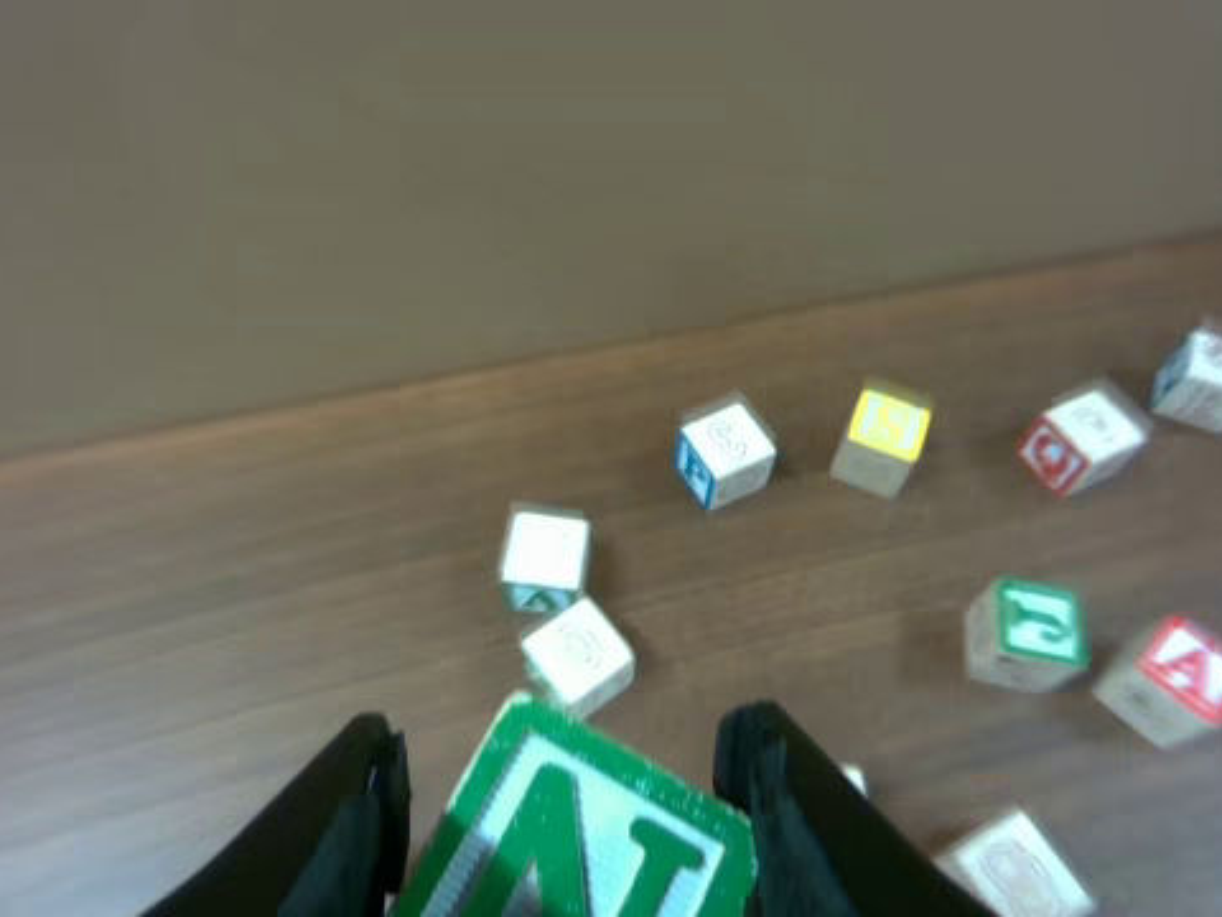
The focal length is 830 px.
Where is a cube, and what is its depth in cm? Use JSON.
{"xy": [1177, 683], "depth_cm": 27.9}
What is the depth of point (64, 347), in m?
0.341
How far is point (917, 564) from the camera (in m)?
0.339
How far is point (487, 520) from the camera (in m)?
0.357
